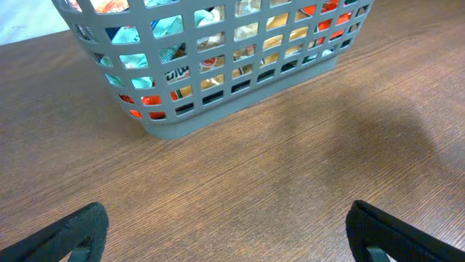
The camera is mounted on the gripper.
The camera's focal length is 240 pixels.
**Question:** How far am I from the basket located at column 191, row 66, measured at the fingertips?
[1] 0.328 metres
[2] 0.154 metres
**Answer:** 2

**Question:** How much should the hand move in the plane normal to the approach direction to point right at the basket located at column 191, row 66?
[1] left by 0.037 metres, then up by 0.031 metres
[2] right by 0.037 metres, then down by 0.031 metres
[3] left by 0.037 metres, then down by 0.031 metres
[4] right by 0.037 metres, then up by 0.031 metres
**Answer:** 1

